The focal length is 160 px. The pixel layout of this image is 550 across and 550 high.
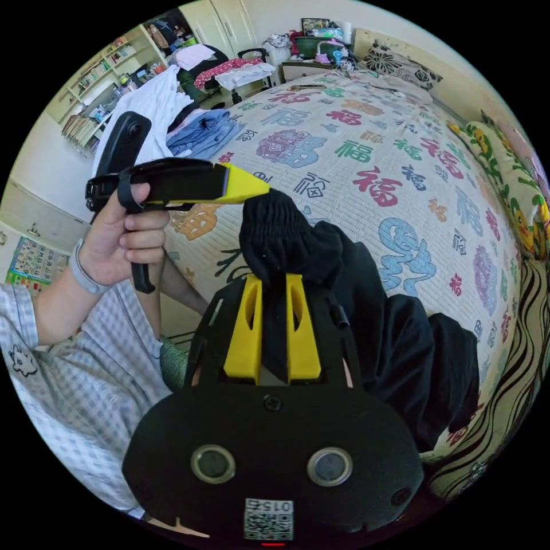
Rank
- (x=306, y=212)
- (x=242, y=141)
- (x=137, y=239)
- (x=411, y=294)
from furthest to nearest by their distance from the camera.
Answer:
(x=242, y=141) → (x=306, y=212) → (x=411, y=294) → (x=137, y=239)

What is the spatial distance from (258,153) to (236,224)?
0.294 meters

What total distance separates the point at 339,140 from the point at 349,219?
0.332m

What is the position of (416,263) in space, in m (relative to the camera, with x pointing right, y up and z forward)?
(0.330, 0.036, 0.285)

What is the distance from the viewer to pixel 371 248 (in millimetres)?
314

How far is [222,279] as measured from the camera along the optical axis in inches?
15.05

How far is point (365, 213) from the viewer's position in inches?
13.16

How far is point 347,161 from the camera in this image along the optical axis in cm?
37.6

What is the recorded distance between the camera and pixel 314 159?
1.318 ft

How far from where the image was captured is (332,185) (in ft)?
1.219

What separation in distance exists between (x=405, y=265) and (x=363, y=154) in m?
0.369

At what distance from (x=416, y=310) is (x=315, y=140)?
0.572 meters

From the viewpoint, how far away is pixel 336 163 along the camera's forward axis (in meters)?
0.382

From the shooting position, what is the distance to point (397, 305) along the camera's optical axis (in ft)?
0.782

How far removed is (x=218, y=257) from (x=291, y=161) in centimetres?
36.4

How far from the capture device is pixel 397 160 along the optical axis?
34.2 centimetres

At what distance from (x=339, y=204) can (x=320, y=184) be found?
3.27 inches

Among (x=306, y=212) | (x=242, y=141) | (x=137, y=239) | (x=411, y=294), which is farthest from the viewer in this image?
(x=242, y=141)

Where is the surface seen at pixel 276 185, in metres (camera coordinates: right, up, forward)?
(0.010, 0.262, 0.410)

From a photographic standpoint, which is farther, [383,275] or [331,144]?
[331,144]

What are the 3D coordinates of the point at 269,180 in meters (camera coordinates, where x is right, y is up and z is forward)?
(-0.009, 0.286, 0.419)

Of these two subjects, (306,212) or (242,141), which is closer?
(306,212)

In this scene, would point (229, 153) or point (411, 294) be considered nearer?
point (411, 294)
